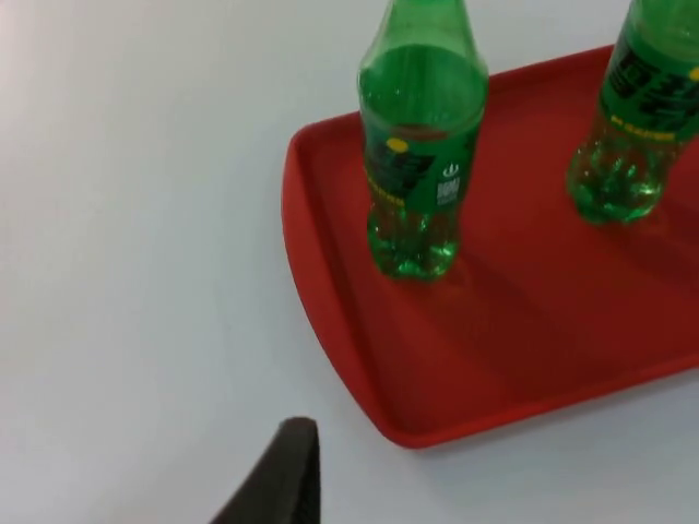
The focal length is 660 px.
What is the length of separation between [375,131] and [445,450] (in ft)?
0.633

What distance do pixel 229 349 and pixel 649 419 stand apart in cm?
25.8

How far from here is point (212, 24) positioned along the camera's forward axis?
571mm

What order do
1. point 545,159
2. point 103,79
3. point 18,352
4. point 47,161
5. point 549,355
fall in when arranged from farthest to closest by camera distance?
point 103,79, point 47,161, point 545,159, point 18,352, point 549,355

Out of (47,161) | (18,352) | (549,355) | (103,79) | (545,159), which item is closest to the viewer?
(549,355)

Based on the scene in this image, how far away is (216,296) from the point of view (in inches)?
17.71

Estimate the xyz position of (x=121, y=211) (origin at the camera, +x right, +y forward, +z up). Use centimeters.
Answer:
(-16.5, 48.7, 5.1)

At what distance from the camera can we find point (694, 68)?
1.042ft

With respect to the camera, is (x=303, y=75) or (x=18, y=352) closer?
(x=18, y=352)

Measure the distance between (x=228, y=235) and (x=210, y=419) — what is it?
0.437 ft

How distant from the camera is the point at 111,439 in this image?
0.408m

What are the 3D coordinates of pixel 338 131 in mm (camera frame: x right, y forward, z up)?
(-8, 491, 110)

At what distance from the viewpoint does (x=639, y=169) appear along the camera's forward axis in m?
0.395

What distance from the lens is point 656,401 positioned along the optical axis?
39.9cm

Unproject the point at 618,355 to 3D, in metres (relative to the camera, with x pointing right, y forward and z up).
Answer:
(0.164, 0.408, -0.045)

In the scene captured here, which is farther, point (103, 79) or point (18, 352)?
point (103, 79)

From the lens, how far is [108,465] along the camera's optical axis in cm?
40.1

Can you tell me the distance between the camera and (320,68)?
540 mm

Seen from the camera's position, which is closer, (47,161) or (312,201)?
(312,201)

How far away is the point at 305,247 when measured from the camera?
0.436 metres

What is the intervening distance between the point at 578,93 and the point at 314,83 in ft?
0.664

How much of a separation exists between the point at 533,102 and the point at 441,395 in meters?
0.239

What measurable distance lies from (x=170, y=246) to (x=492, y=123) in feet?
0.823
